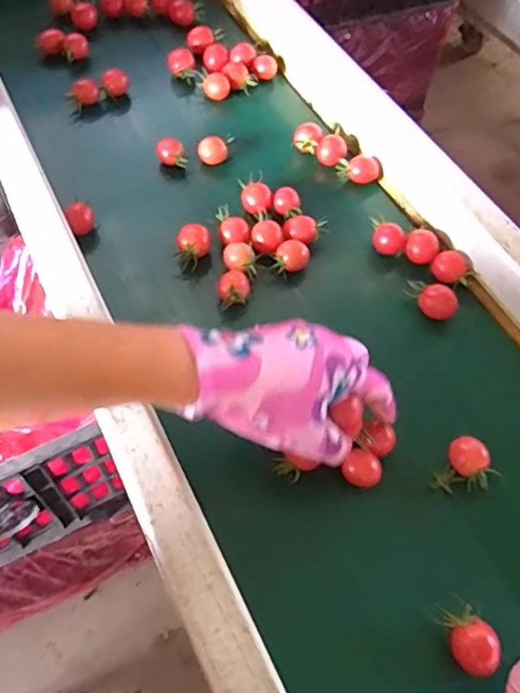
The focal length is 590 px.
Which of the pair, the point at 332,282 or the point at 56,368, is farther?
the point at 332,282

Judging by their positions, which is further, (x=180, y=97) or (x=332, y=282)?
(x=180, y=97)

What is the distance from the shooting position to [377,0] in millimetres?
951

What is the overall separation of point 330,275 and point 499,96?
1440 millimetres

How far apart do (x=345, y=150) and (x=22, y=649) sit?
77.1cm

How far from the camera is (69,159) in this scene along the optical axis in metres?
0.634

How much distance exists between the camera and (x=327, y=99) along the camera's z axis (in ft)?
2.129

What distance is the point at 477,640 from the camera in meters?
0.361

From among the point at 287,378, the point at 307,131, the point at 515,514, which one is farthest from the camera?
the point at 307,131

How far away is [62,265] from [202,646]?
1.595 feet

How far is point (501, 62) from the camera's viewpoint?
1680mm

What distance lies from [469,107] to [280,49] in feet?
3.955

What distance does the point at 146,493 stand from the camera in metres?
0.359

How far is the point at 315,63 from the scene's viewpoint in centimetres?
66.1

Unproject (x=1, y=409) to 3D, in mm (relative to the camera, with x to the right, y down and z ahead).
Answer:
(-139, 34, 317)

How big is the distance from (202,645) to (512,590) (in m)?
0.240

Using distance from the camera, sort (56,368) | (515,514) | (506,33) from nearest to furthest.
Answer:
1. (56,368)
2. (515,514)
3. (506,33)

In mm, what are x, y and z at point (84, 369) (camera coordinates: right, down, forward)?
(-94, 12, 315)

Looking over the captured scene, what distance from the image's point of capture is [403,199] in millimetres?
577

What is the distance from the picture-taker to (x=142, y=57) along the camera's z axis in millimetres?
704

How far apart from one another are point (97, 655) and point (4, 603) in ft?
0.580

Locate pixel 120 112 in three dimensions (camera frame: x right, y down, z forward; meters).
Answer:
(-0.151, -0.254, 0.641)

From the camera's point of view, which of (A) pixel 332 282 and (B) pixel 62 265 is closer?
(A) pixel 332 282
